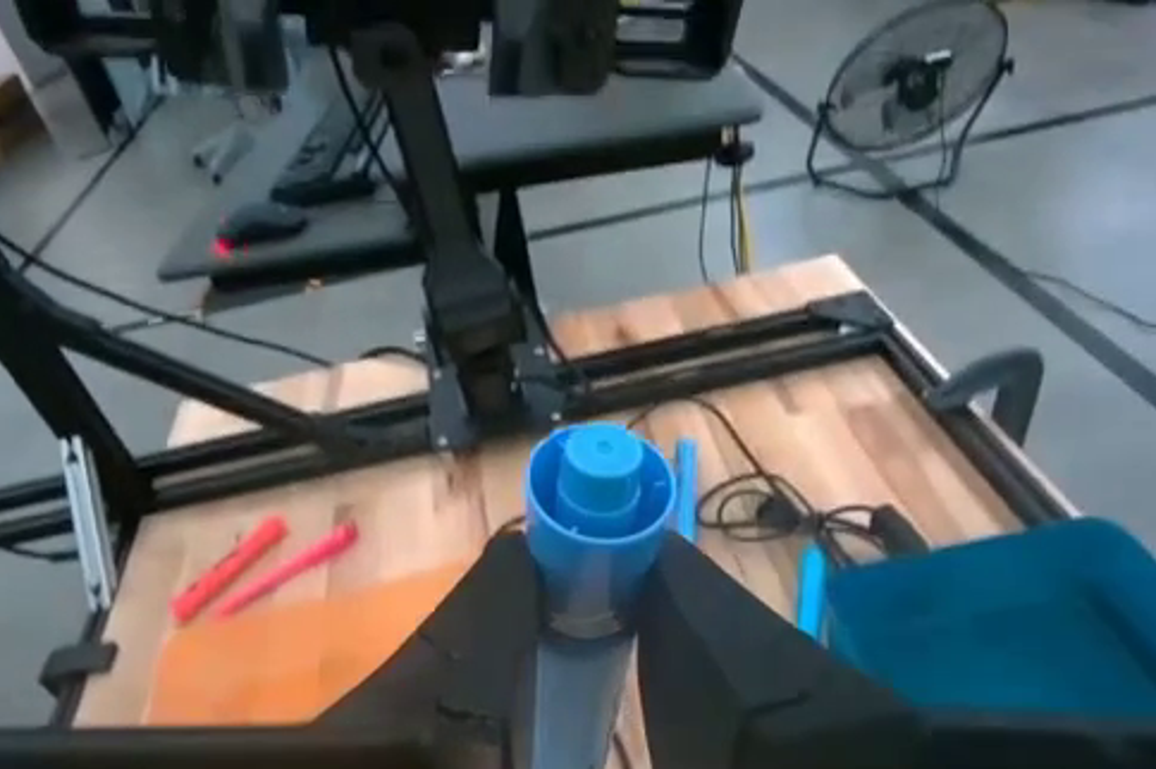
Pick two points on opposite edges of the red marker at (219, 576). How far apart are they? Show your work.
Real size: about 11.9 cm
Edge pixels: (174, 616), (284, 520)
Size in the image = sqrt((284 - 174)^2 + (616 - 520)^2) = 146 px
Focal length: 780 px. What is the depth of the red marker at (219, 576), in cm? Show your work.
Depth = focal length * real size / size in the image = 780 * 11.9 / 146 = 63.6 cm
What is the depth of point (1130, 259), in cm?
215.2
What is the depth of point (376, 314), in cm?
259.9
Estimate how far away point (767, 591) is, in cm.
55.6
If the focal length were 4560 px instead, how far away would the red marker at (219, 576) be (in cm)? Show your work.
Depth = focal length * real size / size in the image = 4560 * 11.9 / 146 = 371.7 cm
